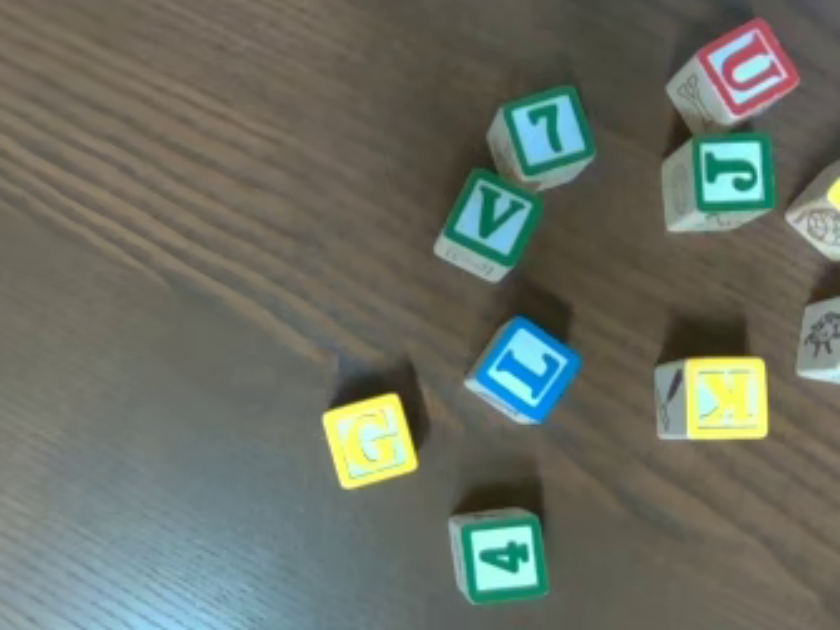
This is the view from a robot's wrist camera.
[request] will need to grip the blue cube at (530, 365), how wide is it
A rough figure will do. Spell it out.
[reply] Three centimetres.
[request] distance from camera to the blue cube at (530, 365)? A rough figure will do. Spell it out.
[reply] Thirty-one centimetres.
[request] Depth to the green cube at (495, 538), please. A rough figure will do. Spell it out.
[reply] Thirty centimetres.
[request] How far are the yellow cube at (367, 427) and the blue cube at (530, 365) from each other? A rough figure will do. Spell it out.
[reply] Seven centimetres.
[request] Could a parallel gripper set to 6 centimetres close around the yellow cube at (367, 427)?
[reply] Yes.
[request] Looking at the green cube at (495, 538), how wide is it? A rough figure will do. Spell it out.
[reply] Three centimetres.
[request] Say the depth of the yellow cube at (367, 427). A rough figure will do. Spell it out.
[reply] Thirty-one centimetres.
